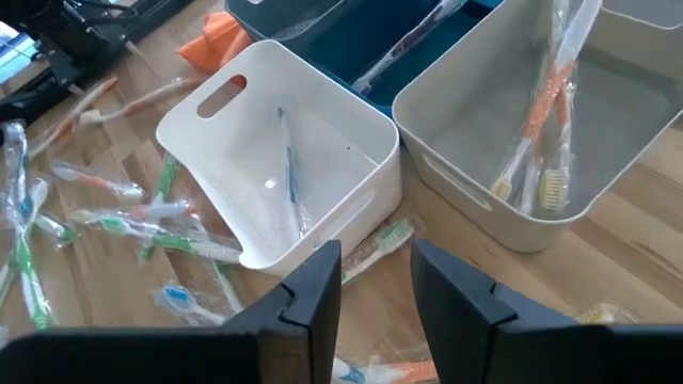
**Question:** Robot self-check: advance 4.3 in in gripper direction; still short of the cream plastic bin seen at (228, 145)?
**Answer:** Yep.

**Question:** Relative to my fingertips, how far to the side is the cream plastic bin seen at (228, 145), in inches? Roughly is fine.
**Answer:** It comes to 5 in left.

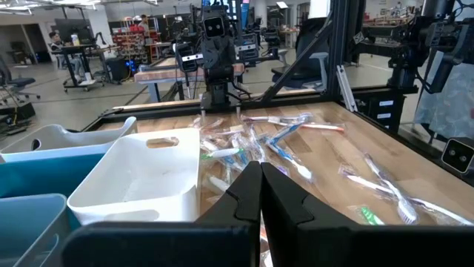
**Question:** Robot self-check: advance 5.8 in in gripper direction; still short of the grey bin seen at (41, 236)?
**Answer:** Nope.

**Question:** Relative to my fingertips, how far to the side is the toothbrush seen at (407, 212), in inches? Roughly is fine.
**Answer:** It comes to 8 in right.

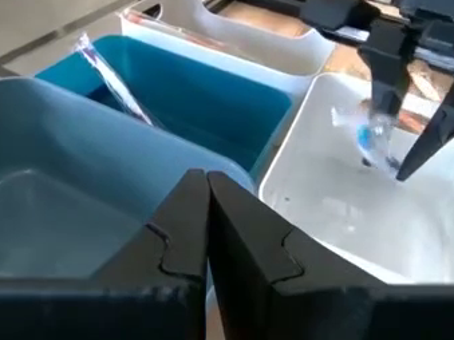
**Question:** Robot self-check: advance 20 in in gripper direction; still short of the grey bin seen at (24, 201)?
**Answer:** Nope.

**Question:** Relative to my fingertips, how far to the side is the grey bin, in inches? Roughly is fine.
**Answer:** It comes to 5 in left.

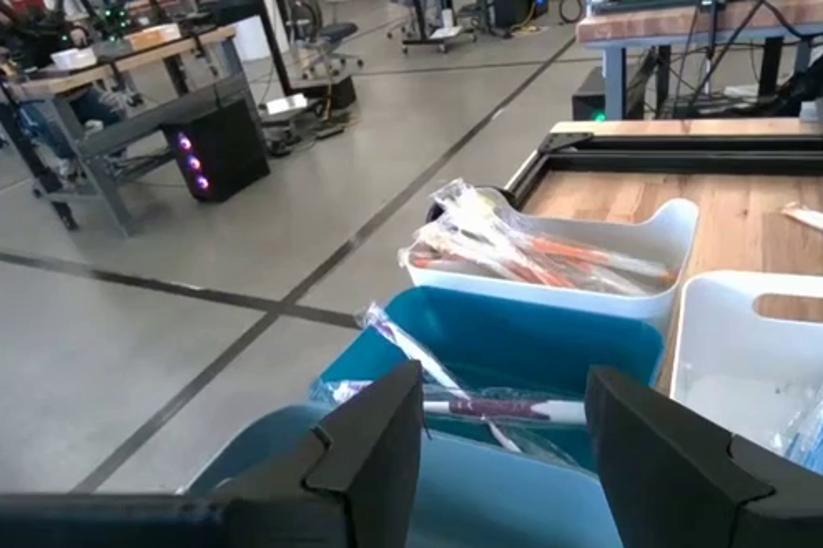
**Question:** Robot self-check: advance 18 in in gripper direction; still short of the blue bin seen at (506, 342)?
**Answer:** Nope.

